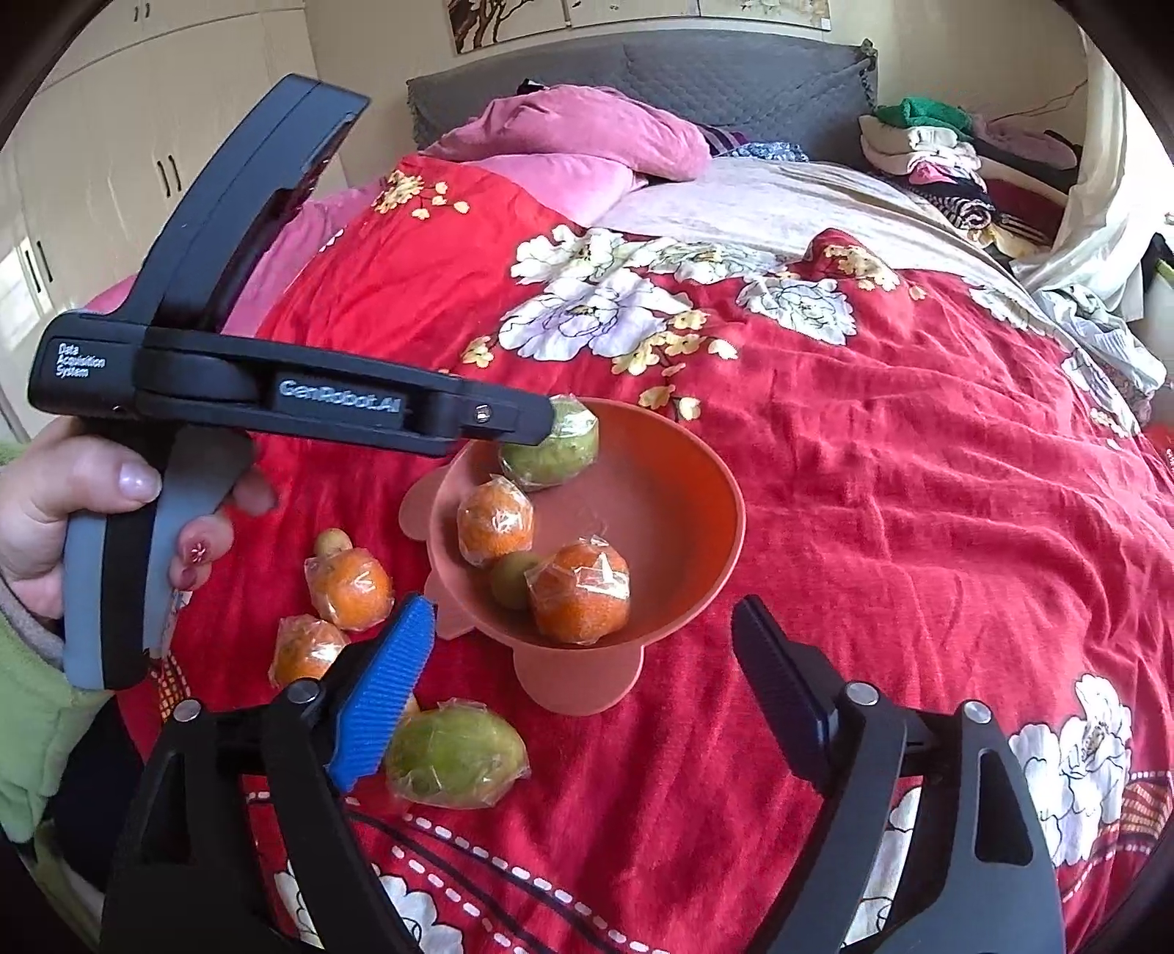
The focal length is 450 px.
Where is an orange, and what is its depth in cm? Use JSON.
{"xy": [580, 597], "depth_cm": 15.4}
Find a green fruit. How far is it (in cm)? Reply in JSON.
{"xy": [450, 756], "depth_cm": 12.7}
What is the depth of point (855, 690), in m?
0.07
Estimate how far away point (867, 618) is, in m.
0.15
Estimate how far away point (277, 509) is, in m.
0.25
